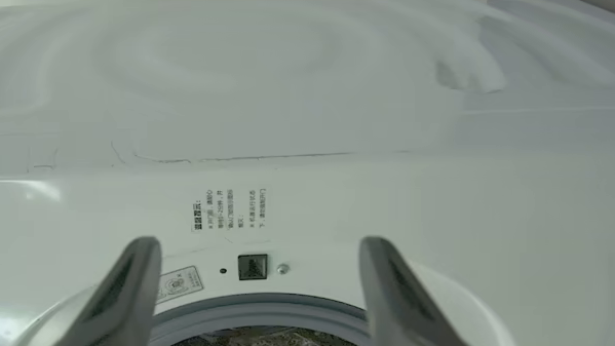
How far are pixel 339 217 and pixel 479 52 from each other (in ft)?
0.890

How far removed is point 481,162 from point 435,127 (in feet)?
0.128

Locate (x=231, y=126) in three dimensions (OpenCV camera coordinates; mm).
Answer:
(-52, -31, 347)

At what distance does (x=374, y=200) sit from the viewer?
335 mm

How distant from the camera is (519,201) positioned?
357 millimetres

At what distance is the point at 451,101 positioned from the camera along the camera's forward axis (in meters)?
0.401

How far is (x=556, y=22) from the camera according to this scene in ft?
2.115

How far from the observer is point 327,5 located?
710 millimetres

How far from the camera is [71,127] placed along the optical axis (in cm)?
33.9

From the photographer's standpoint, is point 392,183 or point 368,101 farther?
point 368,101

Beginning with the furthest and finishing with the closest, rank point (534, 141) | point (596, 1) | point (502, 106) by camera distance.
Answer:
point (596, 1), point (502, 106), point (534, 141)

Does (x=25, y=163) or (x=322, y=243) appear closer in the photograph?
(x=25, y=163)

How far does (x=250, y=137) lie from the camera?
13.10 inches

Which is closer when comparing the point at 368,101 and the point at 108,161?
the point at 108,161

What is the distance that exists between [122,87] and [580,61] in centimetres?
41.3

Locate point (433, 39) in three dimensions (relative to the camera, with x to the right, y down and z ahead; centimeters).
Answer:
(13.1, -13.9, 56.8)

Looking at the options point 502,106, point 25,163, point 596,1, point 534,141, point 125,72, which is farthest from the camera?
point 596,1

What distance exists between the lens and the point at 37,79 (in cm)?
42.1

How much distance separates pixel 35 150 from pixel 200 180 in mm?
107

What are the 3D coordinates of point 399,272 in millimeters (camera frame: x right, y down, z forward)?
(19, 20, 104)

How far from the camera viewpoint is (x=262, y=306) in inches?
15.49

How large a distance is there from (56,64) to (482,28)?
45.8cm

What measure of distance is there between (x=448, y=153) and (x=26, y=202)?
263 mm
